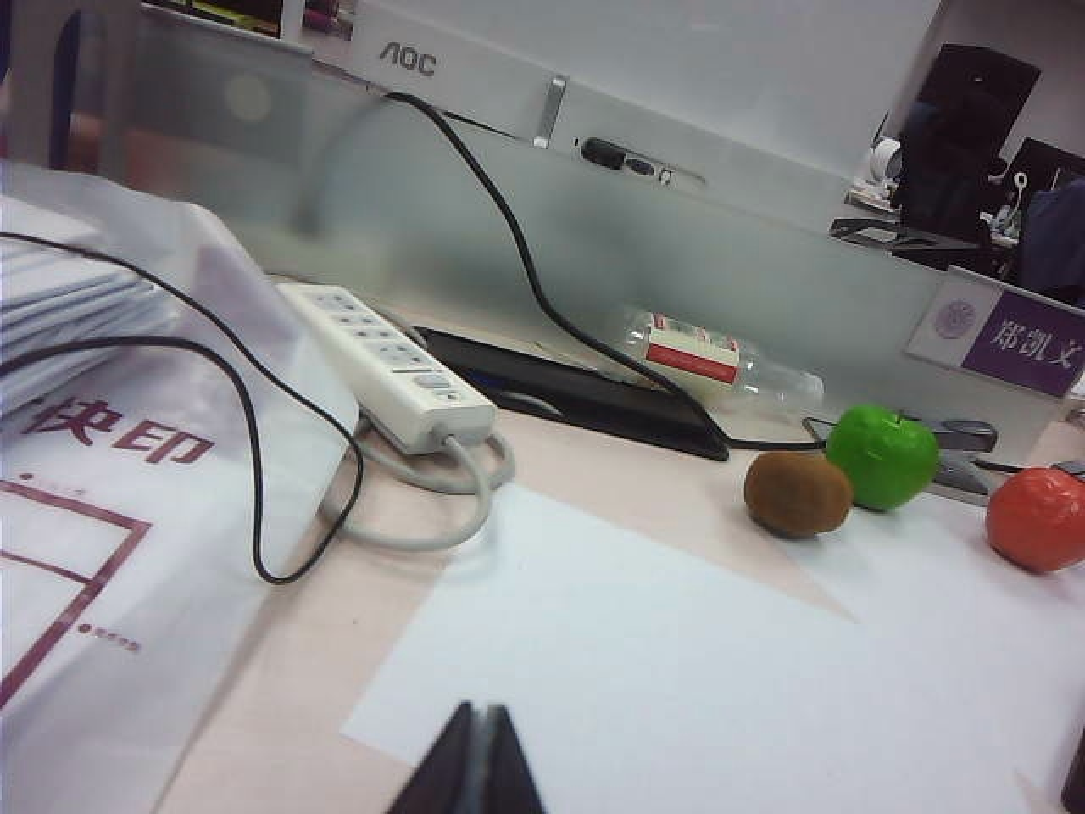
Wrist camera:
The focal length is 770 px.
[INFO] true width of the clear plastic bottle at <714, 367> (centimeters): 6.1
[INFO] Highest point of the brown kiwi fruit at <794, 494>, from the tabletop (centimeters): 5.2
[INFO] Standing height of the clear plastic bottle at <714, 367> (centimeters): 5.6
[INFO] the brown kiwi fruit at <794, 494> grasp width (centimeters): 7.0
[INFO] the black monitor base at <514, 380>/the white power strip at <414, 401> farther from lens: black monitor base
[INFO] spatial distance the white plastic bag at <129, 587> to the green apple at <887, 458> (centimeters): 49.2
